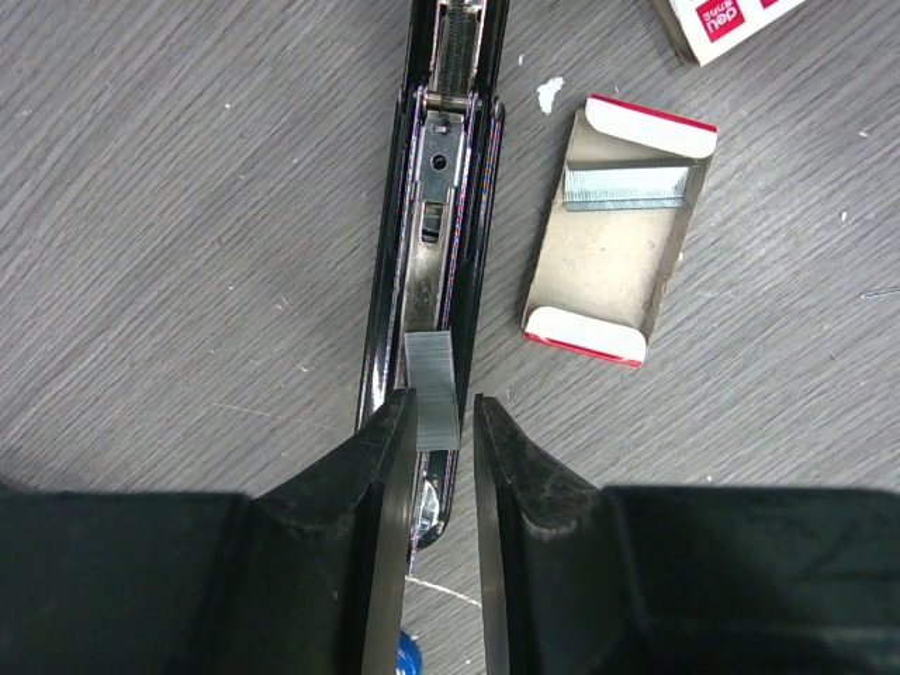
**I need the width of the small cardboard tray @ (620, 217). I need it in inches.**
1.6 inches

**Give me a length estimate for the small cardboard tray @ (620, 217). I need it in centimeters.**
7.1 centimeters

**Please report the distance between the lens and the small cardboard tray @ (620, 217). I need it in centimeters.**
16.8 centimeters

